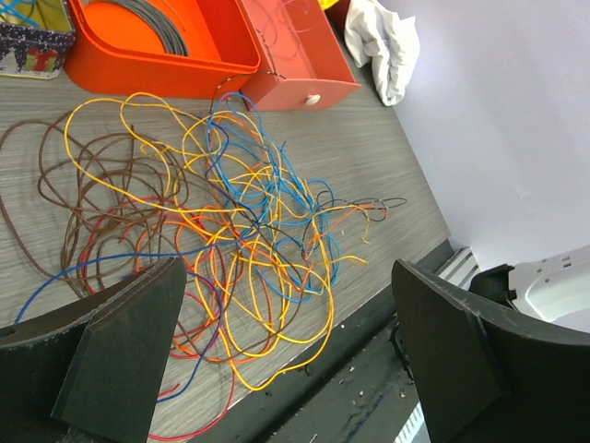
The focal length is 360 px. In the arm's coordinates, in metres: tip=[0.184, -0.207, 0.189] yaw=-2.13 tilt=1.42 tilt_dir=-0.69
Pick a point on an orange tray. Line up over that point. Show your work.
Orange tray: pixel (117, 55)
Where the gripper would land: (130, 335)
Offset right in the picture ≈ -0.072 m
Offset up in the picture ≈ 0.196 m
Picture right, in the arm's axes = (cos(yaw), sin(yaw)) = (cos(-2.13), sin(-2.13)) = (-0.531, -0.848)
Picture up, in the arm's axes = (-sin(yaw), cos(yaw)) = (0.848, -0.531)
Move = offset right × picture right + offset up × picture up = -0.072 × (-0.531, -0.848) + 0.196 × (0.848, -0.531) = (0.204, -0.043) m
Goal = tip + move = (0.184, -0.207) + (0.204, -0.043) = (0.388, -0.250) m
Distance to move = √(0.204² + (-0.043)²) = 0.208 m
Lined up already (within 0.02 m)? 0.208 ≥ 0.02, so no
